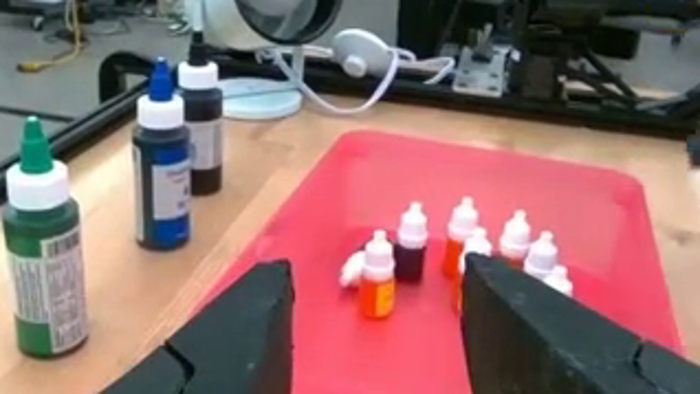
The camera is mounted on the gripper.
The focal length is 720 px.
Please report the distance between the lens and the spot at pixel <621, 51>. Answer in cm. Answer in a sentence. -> The camera sees the spot at pixel <621, 51> at a depth of 93.4 cm.
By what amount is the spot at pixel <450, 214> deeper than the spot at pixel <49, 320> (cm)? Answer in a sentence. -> From the viewpoint, the spot at pixel <450, 214> is farther than the spot at pixel <49, 320> by approximately 13.7 cm.
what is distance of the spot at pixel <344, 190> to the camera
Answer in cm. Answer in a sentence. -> The distance between the lens and the spot at pixel <344, 190> is 46.6 cm.
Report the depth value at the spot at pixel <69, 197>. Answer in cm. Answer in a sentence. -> The spot at pixel <69, 197> has a depth from the camera of 32.3 cm.
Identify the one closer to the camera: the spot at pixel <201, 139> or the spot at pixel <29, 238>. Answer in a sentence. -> Of the spot at pixel <201, 139> and the spot at pixel <29, 238>, the lower depth value goes to the spot at pixel <29, 238>.
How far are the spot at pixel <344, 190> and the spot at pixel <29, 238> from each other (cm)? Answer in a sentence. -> The distance from the spot at pixel <344, 190> to the spot at pixel <29, 238> is 20.8 cm.
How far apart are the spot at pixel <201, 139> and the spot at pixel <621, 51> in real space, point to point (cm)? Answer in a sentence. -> The Euclidean distance from the spot at pixel <201, 139> to the spot at pixel <621, 51> measures 65.0 cm.
